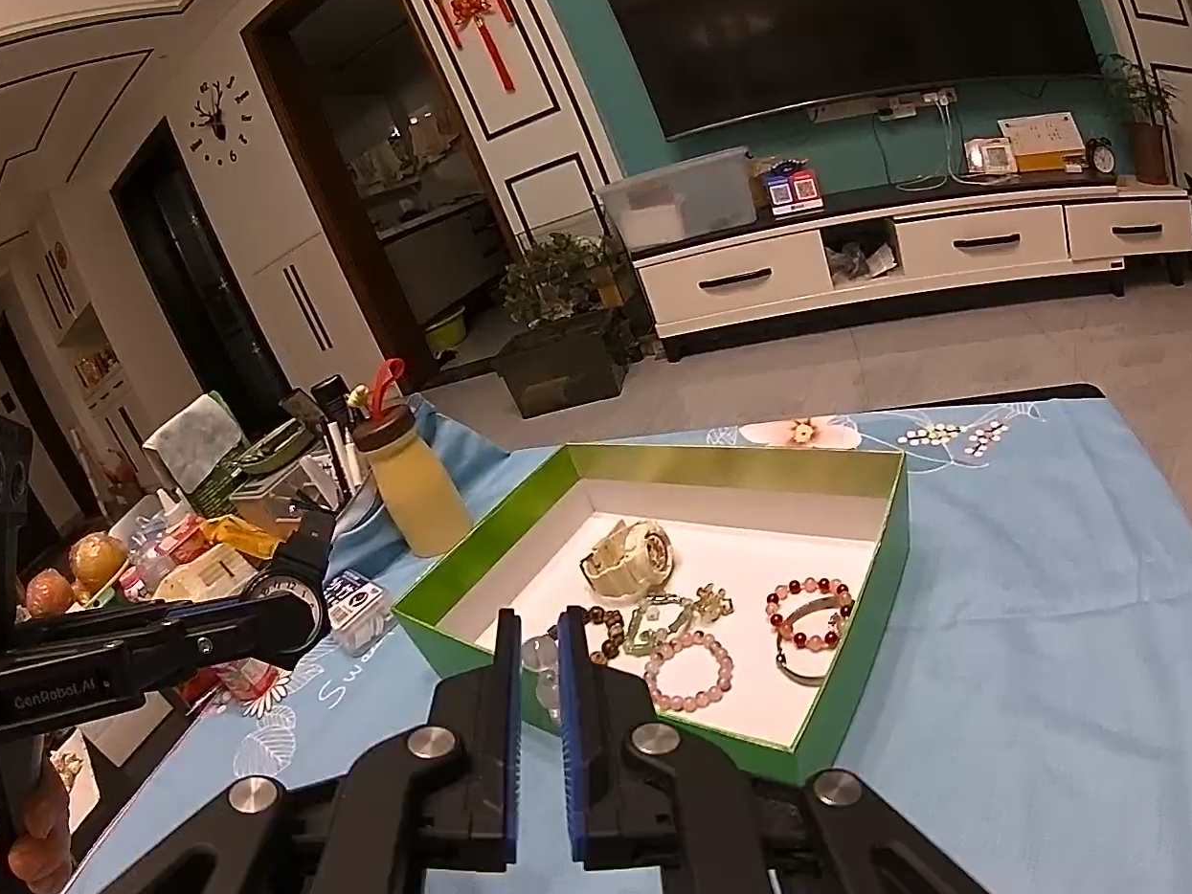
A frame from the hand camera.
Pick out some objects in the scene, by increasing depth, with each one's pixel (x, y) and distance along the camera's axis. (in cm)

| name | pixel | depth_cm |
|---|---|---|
| red bead bracelet | [826, 592] | 33.1 |
| cream wristwatch | [636, 559] | 38.5 |
| green box | [736, 510] | 41.0 |
| small white box | [359, 611] | 46.8 |
| yellow bottle | [420, 497] | 54.4 |
| clear plastic storage bin | [710, 193] | 156.4 |
| green potted plant | [571, 349] | 185.7 |

